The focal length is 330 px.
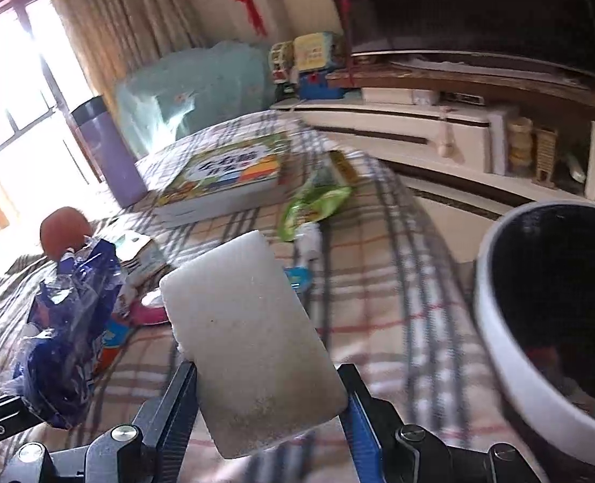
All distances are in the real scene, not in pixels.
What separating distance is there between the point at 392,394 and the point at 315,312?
0.260ft

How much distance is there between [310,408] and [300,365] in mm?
15

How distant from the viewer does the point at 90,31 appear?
1.673m

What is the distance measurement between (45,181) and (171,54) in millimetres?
2185

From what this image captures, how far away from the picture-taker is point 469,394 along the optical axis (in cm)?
13.1

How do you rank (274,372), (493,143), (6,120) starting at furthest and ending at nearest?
(6,120), (493,143), (274,372)

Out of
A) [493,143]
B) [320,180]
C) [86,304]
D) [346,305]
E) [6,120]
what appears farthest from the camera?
[6,120]

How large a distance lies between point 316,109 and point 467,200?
0.789 m

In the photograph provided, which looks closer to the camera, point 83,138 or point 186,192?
point 186,192

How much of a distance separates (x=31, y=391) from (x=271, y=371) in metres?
0.107

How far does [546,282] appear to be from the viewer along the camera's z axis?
216 millimetres

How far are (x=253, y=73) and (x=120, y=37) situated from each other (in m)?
1.208

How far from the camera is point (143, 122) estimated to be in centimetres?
183.7

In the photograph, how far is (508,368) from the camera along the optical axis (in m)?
0.128

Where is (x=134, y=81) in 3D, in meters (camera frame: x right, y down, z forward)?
(-1.050, -1.118, 1.852)

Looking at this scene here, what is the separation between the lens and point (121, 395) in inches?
7.44

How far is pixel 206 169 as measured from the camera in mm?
440

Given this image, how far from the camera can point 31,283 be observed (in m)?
0.389

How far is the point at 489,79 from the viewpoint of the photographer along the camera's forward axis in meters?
0.862

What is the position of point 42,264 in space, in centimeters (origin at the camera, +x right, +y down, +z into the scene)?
(-42.6, 2.4, 43.6)

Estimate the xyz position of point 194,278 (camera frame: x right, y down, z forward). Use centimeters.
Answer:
(-4.0, 1.4, 12.6)

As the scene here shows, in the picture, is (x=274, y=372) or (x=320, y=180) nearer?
(x=274, y=372)

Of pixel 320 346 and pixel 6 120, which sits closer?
pixel 320 346
